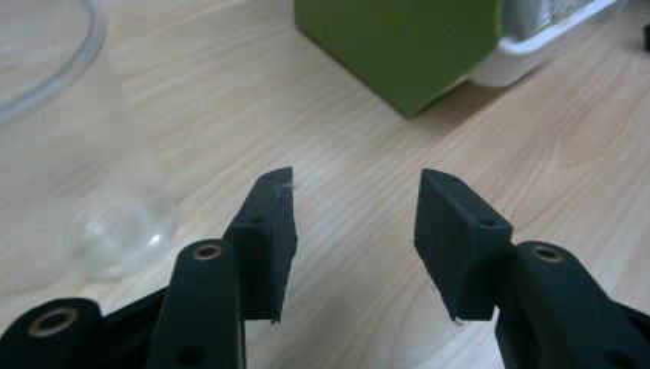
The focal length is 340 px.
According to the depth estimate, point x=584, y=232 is six inches from the camera.
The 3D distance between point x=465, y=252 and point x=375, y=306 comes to three inches.
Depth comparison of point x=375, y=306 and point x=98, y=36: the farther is point x=98, y=36.
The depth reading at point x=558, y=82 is nine inches.
